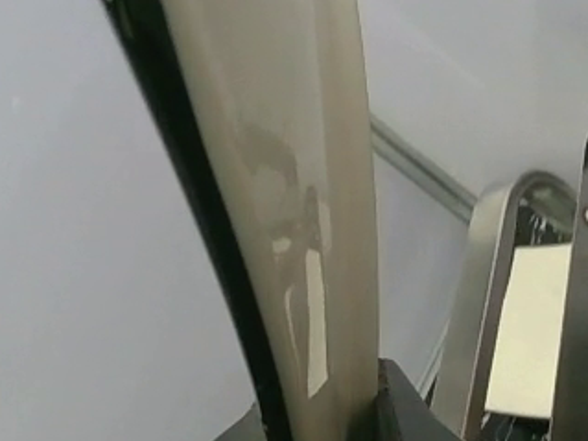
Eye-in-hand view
How far back from the lens is pixel (443,381)? Tell me briefly.
=> 0.274 m or so.
What is the distance between the camera and pixel (0,253)? Tell me briefly.
=> That's 0.776 m.
Could you estimate how far pixel (131,166) is from the camera? Tell me briefly.
=> Somewhere near 0.832 m.
What's the distance from my viewpoint to pixel (542,392)? Tell me briefly.
=> It's roughly 0.702 m from the lens.
How far is pixel (456,115) from me, looking through this camera? Tell me briefly.
=> It's roughly 0.824 m from the lens.
Q: distance between pixel (587,183) and pixel (59,281)? Tell me briefly.
=> Somewhere around 0.609 m.
Estimate the distance from the camera to pixel (59,281). Tell me briefly.
=> About 0.800 m from the camera.
Can you tell how far pixel (587,183) is from the camera? Tell me briefly.
=> Around 0.346 m.
